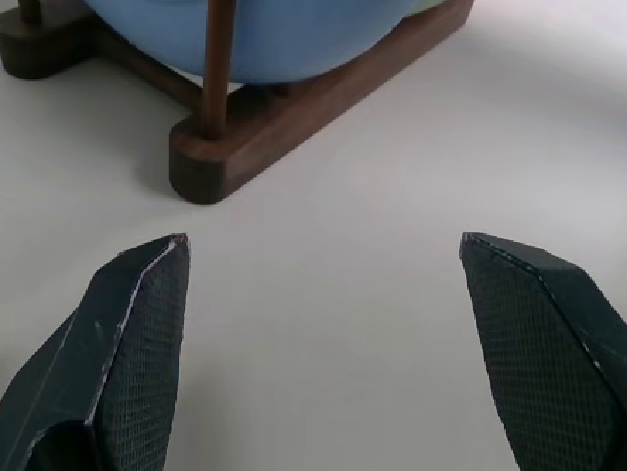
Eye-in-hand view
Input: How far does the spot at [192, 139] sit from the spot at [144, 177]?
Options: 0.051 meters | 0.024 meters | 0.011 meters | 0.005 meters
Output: 0.024 meters
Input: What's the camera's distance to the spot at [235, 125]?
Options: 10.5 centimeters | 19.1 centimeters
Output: 19.1 centimeters
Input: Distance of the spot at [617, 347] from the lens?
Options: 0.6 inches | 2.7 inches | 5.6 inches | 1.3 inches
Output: 2.7 inches
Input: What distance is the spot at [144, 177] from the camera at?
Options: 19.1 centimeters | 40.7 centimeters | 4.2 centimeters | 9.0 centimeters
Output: 19.1 centimeters
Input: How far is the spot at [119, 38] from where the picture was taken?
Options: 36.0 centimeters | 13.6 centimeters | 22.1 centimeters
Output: 22.1 centimeters
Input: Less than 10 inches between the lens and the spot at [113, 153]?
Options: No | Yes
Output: Yes
